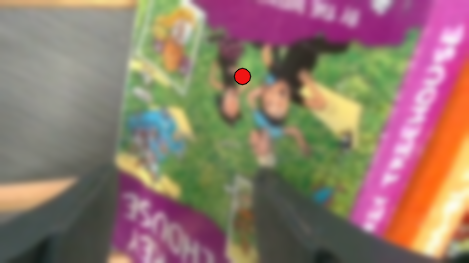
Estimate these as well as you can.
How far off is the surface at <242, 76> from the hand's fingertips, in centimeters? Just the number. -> 4.0
